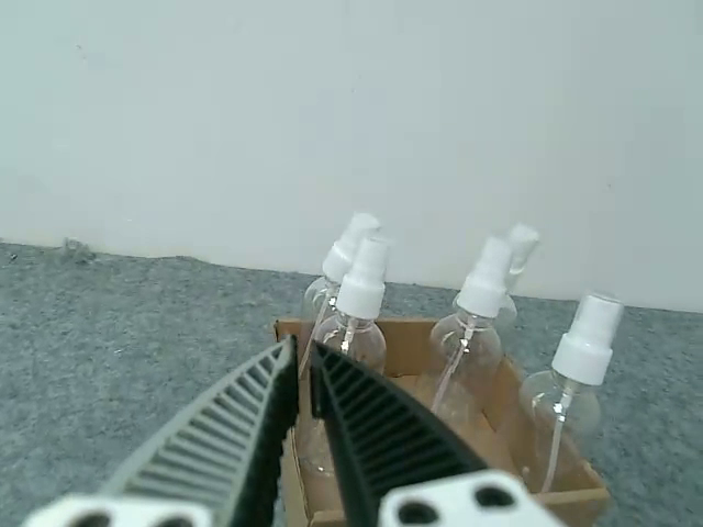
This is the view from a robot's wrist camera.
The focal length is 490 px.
> Am I right that point [82, 488] is closer to the camera than the plain pale wall seen at [331, 110], or not? Write 1 for yes and 0 for no.
1
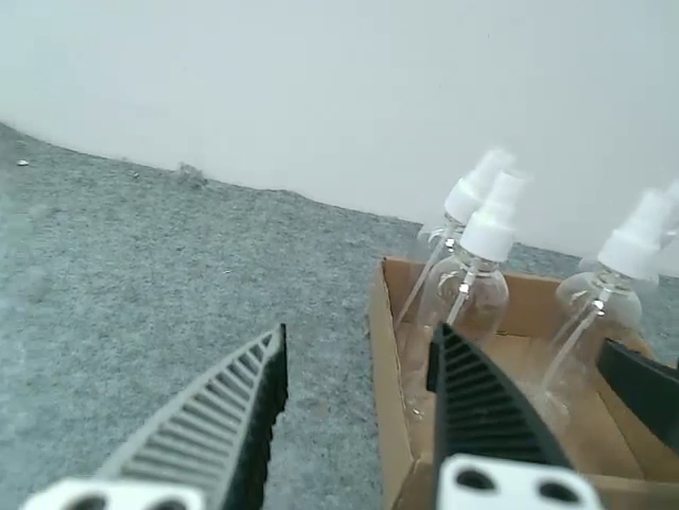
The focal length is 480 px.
> Am I right that point [403, 249] is closer to the camera than the box wall seen at [384, 351], or not? Write 1 for yes and 0 for no.
0
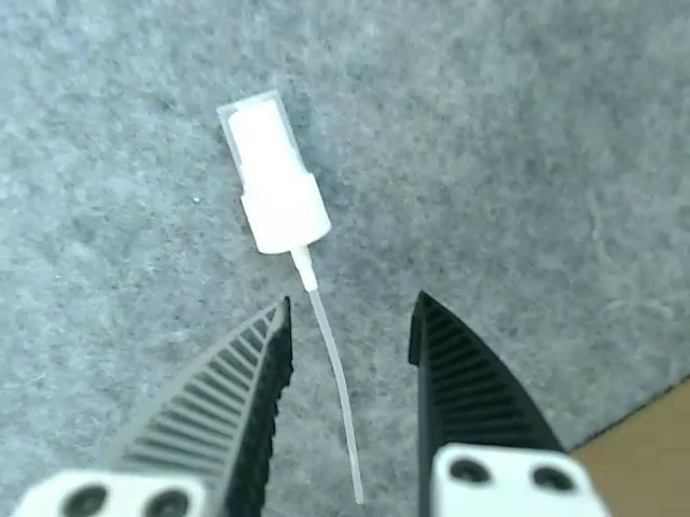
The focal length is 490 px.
> Am I right that point [487, 364] is closer to the camera than point [596, 327], or not? Write 1 for yes and 0 for no.
1
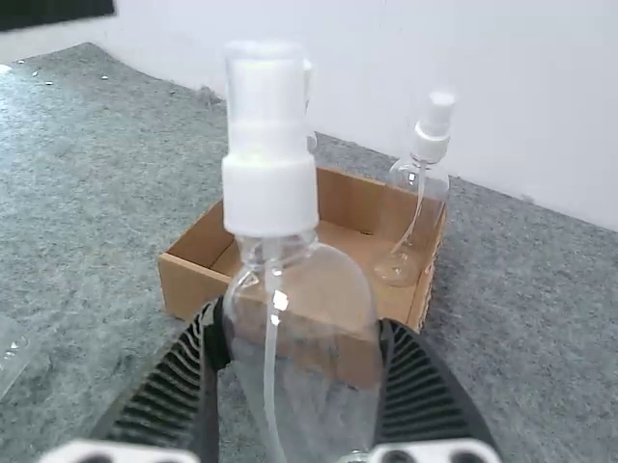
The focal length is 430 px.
> Am I right that point [113, 292] is closer to the camera than point [61, 109], or not? Write 1 for yes and 0 for no.
1
